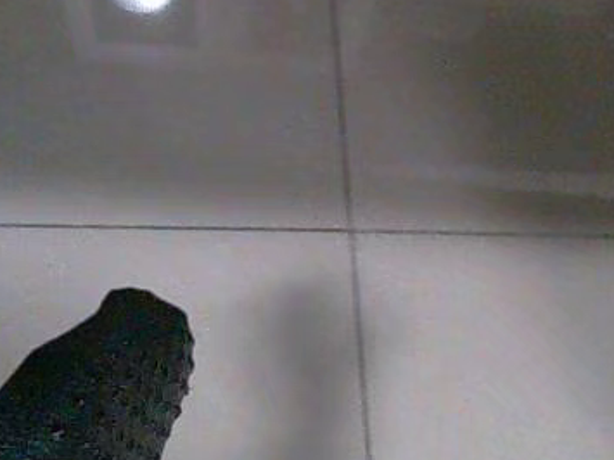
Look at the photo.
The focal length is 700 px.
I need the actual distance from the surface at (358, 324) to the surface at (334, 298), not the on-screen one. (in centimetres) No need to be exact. 4 centimetres
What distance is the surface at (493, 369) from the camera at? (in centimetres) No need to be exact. 72 centimetres
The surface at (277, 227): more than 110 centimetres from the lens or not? No
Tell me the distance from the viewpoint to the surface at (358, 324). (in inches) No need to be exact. 28 inches
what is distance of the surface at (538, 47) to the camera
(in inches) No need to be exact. 35 inches
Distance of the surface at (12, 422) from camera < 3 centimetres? No
